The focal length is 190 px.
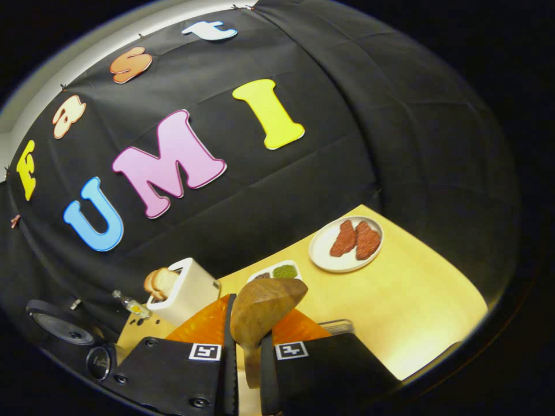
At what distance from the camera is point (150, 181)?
52.0cm

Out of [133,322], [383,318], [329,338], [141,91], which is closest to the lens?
[329,338]

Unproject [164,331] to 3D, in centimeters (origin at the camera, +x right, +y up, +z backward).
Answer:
(-36.1, -48.7, -40.8)

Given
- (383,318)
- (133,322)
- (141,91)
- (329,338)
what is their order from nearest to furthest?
(329,338)
(383,318)
(141,91)
(133,322)

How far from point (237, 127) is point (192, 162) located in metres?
0.20

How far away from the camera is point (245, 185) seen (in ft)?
2.04

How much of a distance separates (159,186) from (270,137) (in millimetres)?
431

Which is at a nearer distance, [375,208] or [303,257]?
[303,257]

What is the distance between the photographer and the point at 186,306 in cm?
35.1

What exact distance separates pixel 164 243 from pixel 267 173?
0.49m

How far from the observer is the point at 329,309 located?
319mm

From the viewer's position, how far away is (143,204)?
53.2 cm

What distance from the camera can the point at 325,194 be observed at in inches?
28.07

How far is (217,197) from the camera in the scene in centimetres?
60.5

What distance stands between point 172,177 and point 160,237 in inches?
10.18

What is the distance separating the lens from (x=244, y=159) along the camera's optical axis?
1.964ft

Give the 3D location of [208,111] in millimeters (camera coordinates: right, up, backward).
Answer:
(-218, 378, -523)

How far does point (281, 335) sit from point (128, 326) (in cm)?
96.6

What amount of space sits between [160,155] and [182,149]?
82mm

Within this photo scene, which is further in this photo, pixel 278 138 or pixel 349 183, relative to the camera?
pixel 349 183

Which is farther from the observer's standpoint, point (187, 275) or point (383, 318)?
point (187, 275)

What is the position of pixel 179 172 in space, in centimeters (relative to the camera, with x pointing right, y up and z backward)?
(-32.2, 13.9, -54.7)

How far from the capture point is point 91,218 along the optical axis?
18.26 inches
